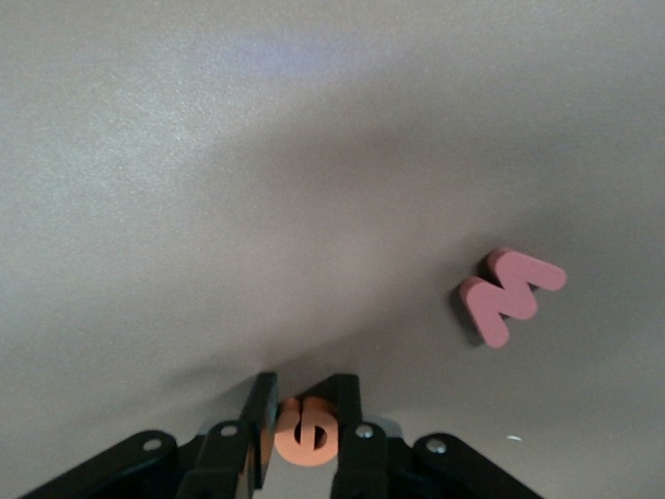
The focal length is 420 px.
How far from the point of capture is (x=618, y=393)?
16.2cm

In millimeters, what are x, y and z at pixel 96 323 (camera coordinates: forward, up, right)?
(151, -26, -84)

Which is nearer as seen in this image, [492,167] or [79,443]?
[492,167]

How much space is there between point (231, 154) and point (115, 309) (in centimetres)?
6.9

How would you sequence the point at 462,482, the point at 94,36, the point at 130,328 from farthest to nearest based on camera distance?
the point at 130,328 > the point at 94,36 > the point at 462,482

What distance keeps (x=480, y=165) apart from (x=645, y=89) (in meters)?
0.059

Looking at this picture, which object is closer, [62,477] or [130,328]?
[62,477]

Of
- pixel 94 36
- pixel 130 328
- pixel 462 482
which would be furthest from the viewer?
pixel 130 328

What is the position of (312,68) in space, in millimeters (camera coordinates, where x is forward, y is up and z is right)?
(133, 57, -6)

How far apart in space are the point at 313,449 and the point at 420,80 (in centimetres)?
13.2

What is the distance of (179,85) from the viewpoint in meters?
0.133

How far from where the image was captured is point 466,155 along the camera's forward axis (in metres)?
0.140

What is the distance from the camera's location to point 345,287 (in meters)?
0.149

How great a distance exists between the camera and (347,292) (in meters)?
0.150

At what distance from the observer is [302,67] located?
0.132 m

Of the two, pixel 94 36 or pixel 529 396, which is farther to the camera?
pixel 529 396

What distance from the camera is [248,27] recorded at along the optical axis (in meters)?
0.130

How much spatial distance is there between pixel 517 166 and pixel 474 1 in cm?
5.4

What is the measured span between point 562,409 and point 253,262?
0.434ft

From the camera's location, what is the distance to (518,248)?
148 millimetres

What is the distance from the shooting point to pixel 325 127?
0.137 metres

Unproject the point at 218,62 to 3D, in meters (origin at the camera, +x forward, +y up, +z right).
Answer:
(0.132, 0.058, -0.036)

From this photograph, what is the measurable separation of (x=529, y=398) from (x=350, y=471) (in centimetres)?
9.8
